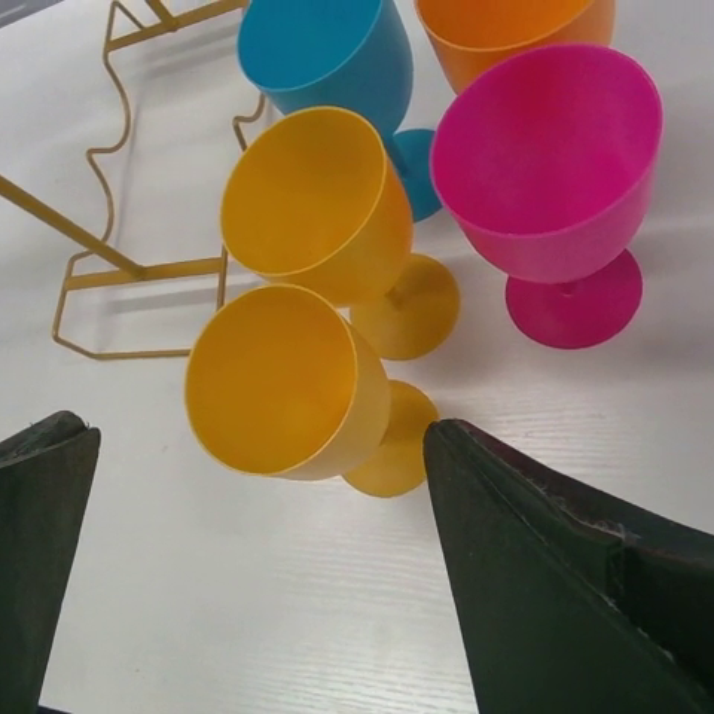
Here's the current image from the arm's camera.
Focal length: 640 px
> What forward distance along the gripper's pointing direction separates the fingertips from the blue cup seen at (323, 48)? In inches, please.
Approximately 11 inches.
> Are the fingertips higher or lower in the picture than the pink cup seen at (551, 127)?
Lower.
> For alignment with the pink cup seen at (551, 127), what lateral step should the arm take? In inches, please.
Right by 5 inches.
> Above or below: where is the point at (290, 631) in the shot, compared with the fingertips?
Below.
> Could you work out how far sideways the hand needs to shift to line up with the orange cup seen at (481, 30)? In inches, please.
Right by 4 inches.
